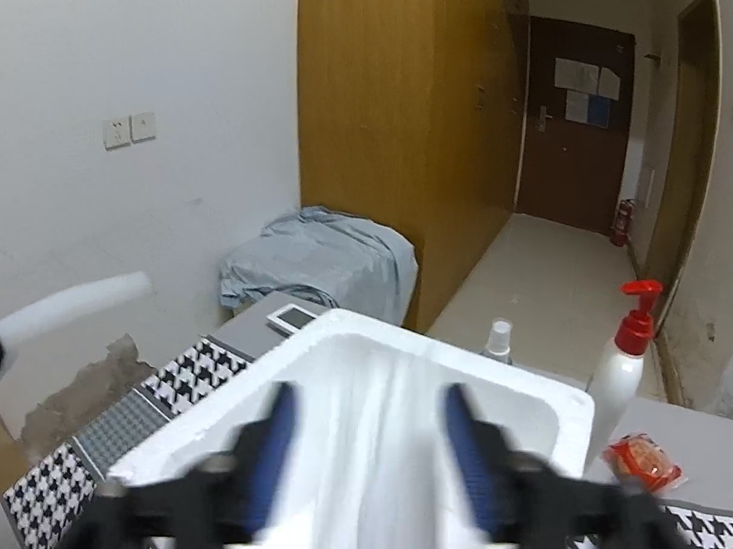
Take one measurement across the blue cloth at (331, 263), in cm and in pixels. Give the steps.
True size ≈ 71.5 cm
Endpoints: (228, 255), (418, 271)
Apparent size = √((418 − 228)² + (271 − 255)²) = 191 px
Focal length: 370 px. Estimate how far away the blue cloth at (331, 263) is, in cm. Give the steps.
Distance = focal length × true size ÷ apparent size = 370 × 71.5 ÷ 191 = 138.5 cm
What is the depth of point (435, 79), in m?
1.119
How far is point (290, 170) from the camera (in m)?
1.491
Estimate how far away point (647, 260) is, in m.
2.120
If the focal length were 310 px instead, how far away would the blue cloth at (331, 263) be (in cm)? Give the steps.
Distance = focal length × true size ÷ apparent size = 310 × 71.5 ÷ 191 = 116.0 cm
